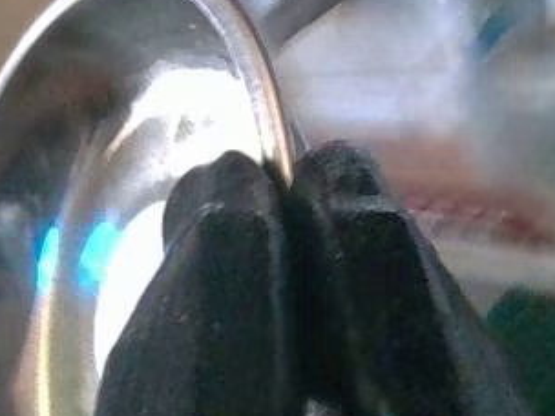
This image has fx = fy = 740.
What distance separates point x=210, y=327 from the camera? In centimeters, please. Answer in JSON.
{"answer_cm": 6.5}
What distance separates point x=183, y=342 from the camera? In centimeters, please. Answer in JSON.
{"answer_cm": 6.4}
What distance separates point x=366, y=73 from the camera? In centimeters, please. Answer in JSON.
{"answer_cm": 49.6}
What distance separates point x=59, y=296 from the camera? In centimeters, please. Answer in JSON.
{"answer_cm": 20.7}
What distance separates point x=356, y=159 from the camera? In centimeters, please. Answer in JSON.
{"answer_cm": 9.2}
What distance separates point x=499, y=364 from the camera? In centimeters, please. Answer in JSON.
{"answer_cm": 6.7}
